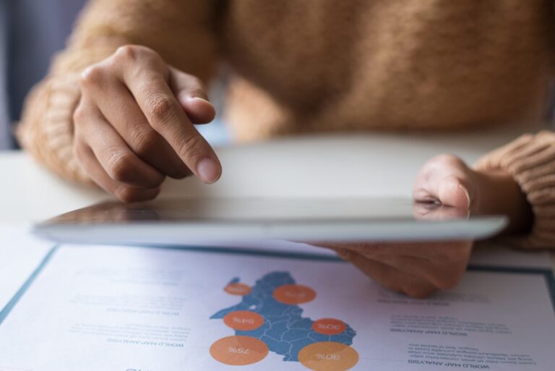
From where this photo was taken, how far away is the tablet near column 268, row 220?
about 16.4 inches
